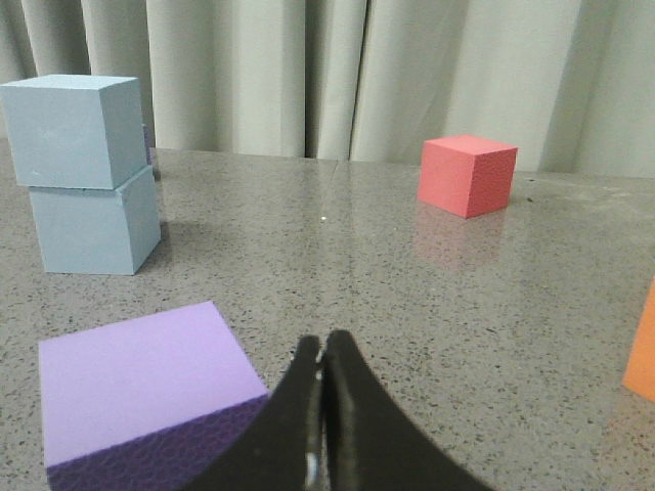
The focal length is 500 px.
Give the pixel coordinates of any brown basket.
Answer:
I can't spot any brown basket.
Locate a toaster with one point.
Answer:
I can't see the toaster here.
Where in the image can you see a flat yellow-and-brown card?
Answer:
The camera can't see the flat yellow-and-brown card from here.
Please report the distance between the lens and the purple cube at <149, 397>.
Answer:
Roughly 0.151 metres from the viewpoint.
